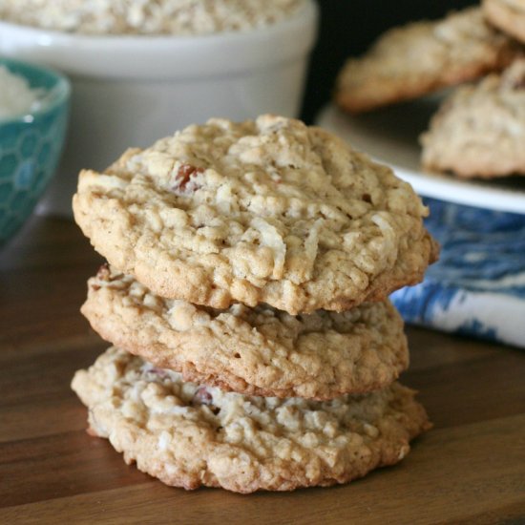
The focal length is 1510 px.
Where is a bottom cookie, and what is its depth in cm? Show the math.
Pixel: (243, 430)
Endpoints: (89, 412), (407, 447)
Span in the image = sqrt((407 - 89)^2 + (447 - 412)^2) = 320 px
Real span: about 7.0 cm
Distance from the camera = focal length * real span / span in the image = 1510 * 7.0 / 320 = 33.0 cm
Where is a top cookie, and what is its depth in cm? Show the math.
Pixel: (257, 219)
Endpoints: (73, 201), (429, 236)
Span in the image = sqrt((429 - 73)^2 + (236 - 201)^2) = 358 px
Real span: about 7.7 cm
Distance from the camera = focal length * real span / span in the image = 1510 * 7.7 / 358 = 32.5 cm
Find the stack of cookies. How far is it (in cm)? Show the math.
Pixel: (250, 307)
Endpoints: (227, 121), (273, 488)
Span in the image = sqrt((273 - 227)^2 + (488 - 121)^2) = 370 px
Real span: about 8.0 cm
Distance from the camera = focal length * real span / span in the image = 1510 * 8.0 / 370 = 32.6 cm
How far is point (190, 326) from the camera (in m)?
0.319
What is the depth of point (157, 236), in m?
0.320
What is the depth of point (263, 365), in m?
0.314
